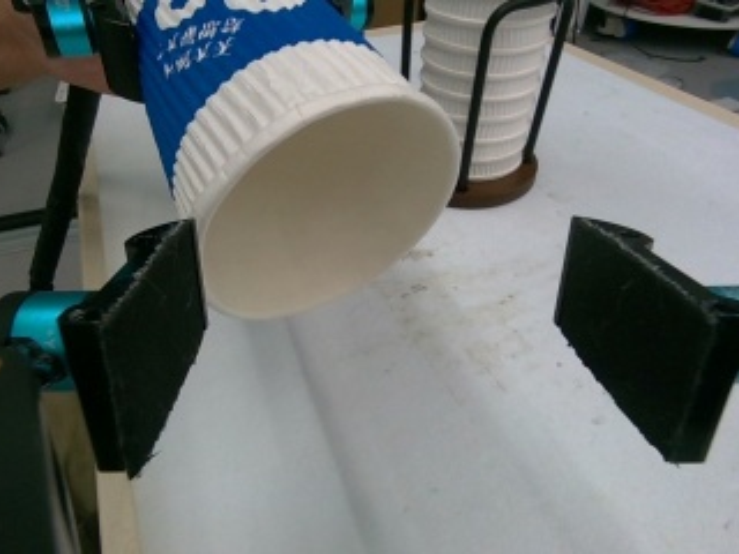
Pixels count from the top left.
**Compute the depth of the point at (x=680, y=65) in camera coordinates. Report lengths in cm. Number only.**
239.9

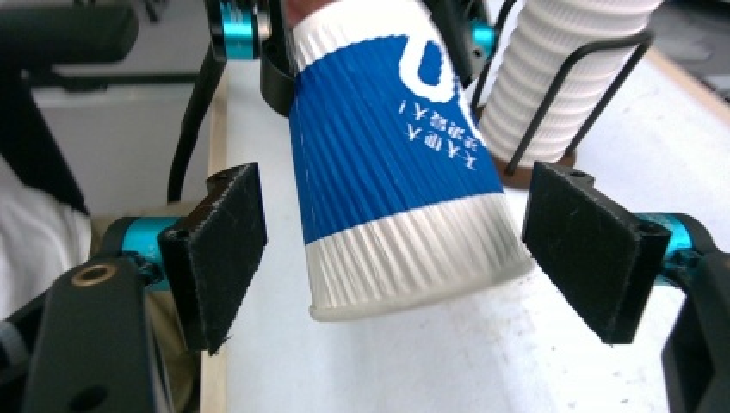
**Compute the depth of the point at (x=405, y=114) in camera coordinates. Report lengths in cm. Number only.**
10.2

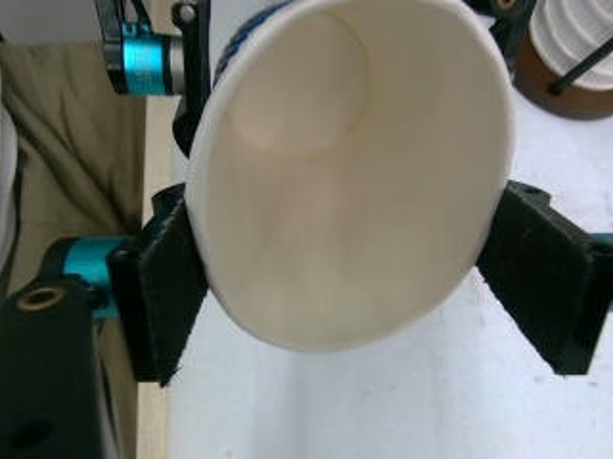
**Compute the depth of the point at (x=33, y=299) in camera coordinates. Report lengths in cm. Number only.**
7.0

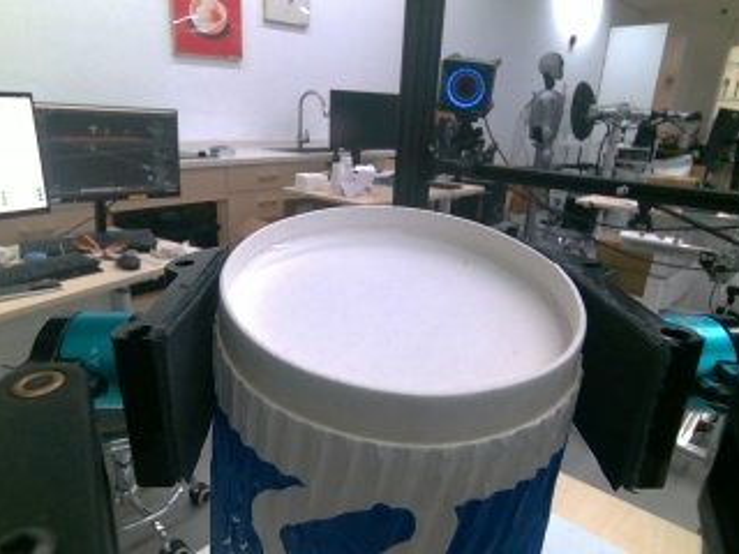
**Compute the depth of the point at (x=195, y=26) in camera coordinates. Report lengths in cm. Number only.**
296.9

